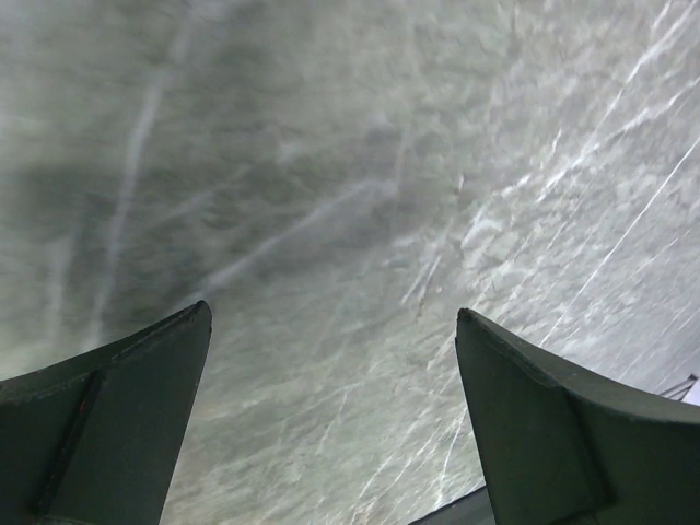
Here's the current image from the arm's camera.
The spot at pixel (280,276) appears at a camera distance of sixteen centimetres.
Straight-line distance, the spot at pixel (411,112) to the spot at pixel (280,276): eight centimetres.
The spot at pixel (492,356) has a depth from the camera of eleven centimetres.
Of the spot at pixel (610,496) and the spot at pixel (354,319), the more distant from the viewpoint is the spot at pixel (354,319).
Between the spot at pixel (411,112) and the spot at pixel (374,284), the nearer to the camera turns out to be the spot at pixel (411,112).
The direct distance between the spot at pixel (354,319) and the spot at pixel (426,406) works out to eleven centimetres.
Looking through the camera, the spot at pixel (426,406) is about twenty-seven centimetres away.
